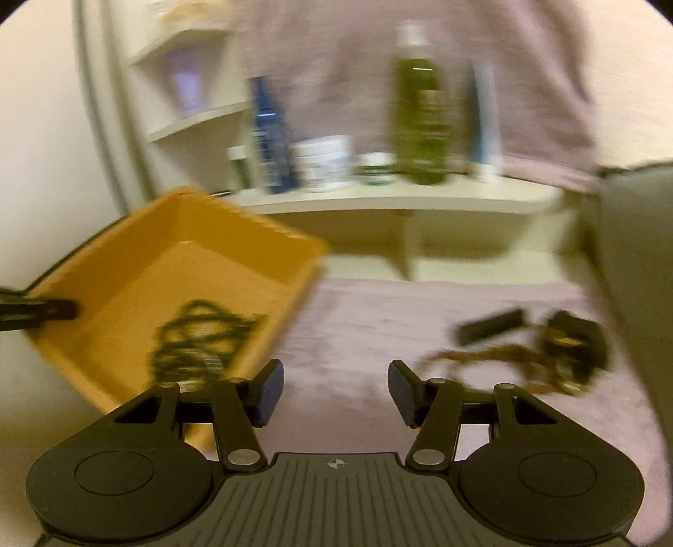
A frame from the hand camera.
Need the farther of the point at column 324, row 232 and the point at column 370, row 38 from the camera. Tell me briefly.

Looks like the point at column 324, row 232.

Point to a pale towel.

column 361, row 319

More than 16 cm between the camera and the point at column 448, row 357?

yes

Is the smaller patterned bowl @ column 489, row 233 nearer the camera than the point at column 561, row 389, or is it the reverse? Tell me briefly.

I don't see a smaller patterned bowl.

